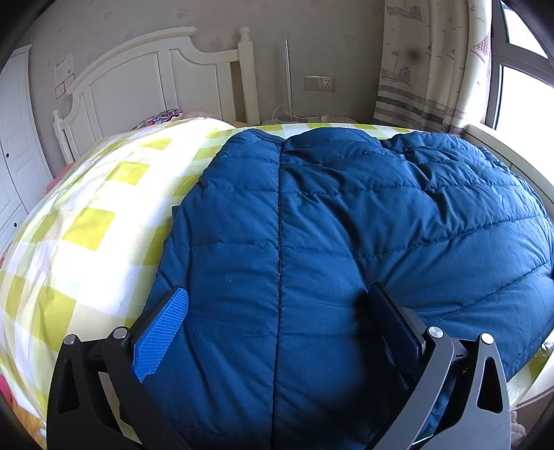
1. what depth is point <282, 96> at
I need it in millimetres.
996
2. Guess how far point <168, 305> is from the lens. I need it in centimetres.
8.4
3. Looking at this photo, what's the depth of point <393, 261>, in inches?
4.3
